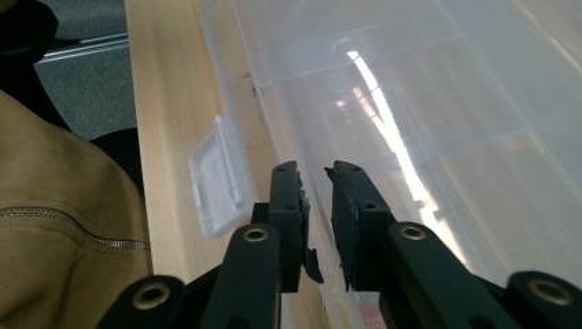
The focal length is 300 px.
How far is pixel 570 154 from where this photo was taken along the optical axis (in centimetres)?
24.1

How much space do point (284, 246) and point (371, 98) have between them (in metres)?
0.22

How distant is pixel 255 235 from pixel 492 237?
23.1 centimetres

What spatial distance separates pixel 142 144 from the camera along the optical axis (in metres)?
0.30

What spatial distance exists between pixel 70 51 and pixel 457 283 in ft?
4.96

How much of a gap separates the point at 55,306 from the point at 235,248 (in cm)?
22.7

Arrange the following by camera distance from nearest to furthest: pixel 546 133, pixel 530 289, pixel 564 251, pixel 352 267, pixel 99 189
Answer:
pixel 530 289 < pixel 352 267 < pixel 564 251 < pixel 546 133 < pixel 99 189

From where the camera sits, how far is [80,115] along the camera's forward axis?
1.04m

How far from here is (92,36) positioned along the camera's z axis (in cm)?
122.4

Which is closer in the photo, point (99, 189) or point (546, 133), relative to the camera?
point (546, 133)

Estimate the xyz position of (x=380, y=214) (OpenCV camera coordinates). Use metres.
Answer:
(0.023, 0.013, 0.077)

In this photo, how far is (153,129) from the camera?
0.31 meters

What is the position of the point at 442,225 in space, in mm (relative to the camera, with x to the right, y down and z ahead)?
(122, 49, 237)

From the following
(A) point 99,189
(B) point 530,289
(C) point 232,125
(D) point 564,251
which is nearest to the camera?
(B) point 530,289

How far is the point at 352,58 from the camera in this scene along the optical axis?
284 millimetres

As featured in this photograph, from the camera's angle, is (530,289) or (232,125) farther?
(232,125)

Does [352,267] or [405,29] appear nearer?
[352,267]

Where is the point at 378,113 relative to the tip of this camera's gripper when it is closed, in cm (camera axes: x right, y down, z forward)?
(7.0, -5.3, 15.5)

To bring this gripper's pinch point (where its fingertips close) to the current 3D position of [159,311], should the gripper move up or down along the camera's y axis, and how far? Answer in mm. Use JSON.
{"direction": "down", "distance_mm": 20}

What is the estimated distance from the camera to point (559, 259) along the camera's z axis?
21.6 centimetres

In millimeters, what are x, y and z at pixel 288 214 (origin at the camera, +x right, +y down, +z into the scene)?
(0, 13, 79)

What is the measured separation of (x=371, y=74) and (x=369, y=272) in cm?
23.4

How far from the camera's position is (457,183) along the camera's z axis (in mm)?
246

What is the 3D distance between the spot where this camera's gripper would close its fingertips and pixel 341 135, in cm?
15.7

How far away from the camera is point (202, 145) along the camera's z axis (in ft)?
0.74

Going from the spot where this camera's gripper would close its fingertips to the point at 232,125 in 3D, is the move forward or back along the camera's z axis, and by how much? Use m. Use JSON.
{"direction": "forward", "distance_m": 0.081}

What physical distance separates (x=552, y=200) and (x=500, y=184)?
37 mm
